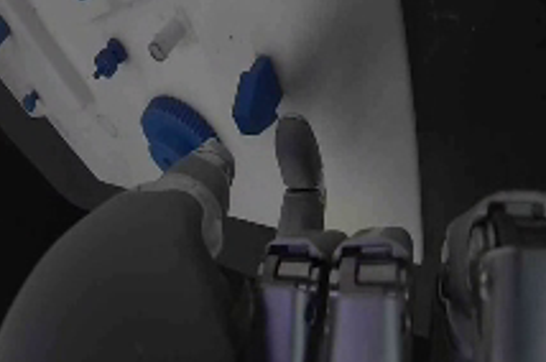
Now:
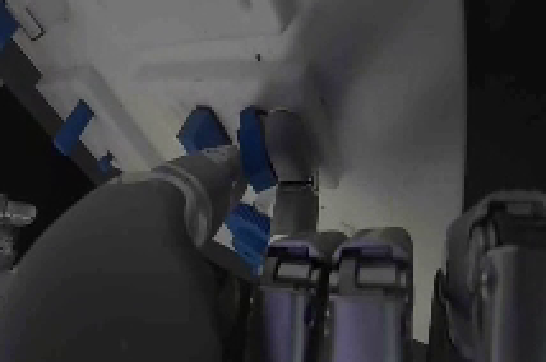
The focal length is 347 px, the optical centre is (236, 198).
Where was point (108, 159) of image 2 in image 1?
[33, 100]
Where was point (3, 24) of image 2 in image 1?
out of view
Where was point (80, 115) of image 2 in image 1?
out of view
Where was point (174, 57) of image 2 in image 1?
out of view
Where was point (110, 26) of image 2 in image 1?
out of view
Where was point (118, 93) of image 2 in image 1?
out of view
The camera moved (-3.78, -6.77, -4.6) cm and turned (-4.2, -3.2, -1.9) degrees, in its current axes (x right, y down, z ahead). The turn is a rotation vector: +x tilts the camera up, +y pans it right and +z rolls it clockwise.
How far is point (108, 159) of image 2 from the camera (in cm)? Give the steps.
In image 1: (33, 100)
Lens distortion: too large to triangulate
Depth by eye ≈ 32.8 cm
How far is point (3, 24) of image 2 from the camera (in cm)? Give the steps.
In image 1: out of view, so can't triangulate
Depth by eye ≈ 22.4 cm
